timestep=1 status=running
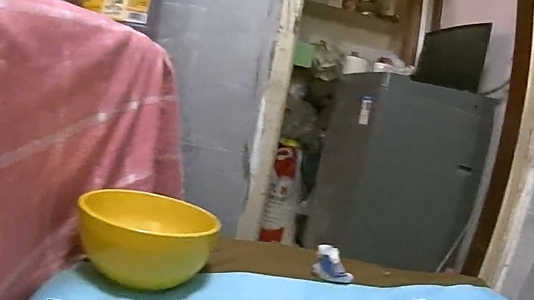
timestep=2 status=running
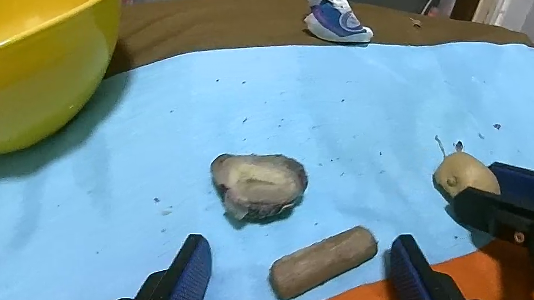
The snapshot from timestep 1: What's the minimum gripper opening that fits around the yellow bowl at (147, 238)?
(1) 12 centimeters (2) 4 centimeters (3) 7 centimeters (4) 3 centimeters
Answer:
(1)
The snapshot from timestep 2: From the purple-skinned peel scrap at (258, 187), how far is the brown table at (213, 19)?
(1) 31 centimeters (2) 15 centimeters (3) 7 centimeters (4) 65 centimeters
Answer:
(2)
